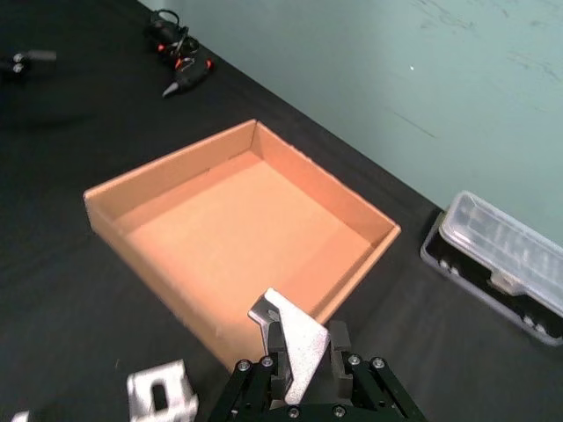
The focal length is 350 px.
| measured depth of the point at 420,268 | 0.365 m |
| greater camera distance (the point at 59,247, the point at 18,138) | The point at 18,138 |
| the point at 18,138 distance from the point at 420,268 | 0.426 m |
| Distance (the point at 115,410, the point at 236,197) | 0.210 m |
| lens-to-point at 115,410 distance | 0.215 m |
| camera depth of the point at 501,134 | 0.596 m |
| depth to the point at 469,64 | 0.579 m |
